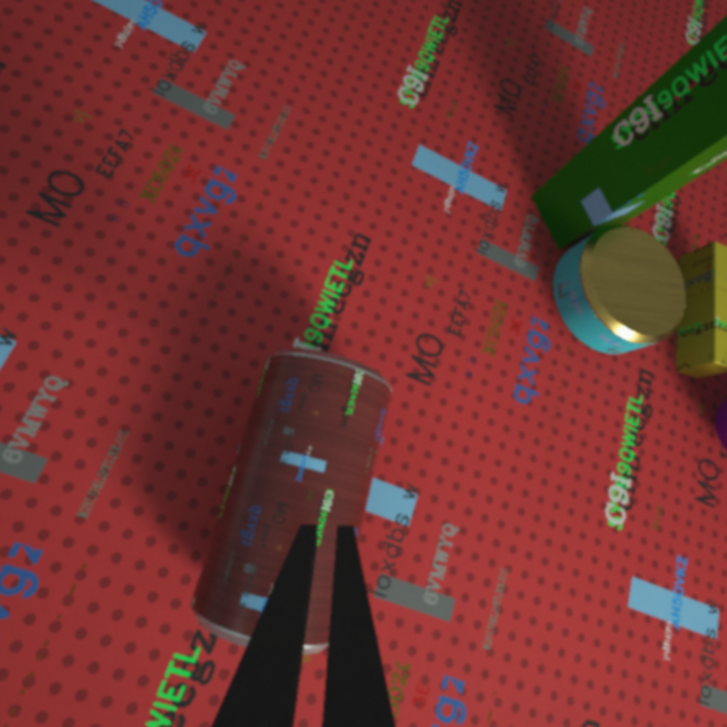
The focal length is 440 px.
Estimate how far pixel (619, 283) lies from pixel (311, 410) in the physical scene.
9in
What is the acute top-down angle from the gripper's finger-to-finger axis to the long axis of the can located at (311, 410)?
76°
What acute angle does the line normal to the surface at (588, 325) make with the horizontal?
0°
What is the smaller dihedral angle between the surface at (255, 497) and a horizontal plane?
39°
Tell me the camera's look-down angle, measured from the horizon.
69°
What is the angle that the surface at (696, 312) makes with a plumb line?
0°
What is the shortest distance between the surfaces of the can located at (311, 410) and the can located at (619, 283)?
6in
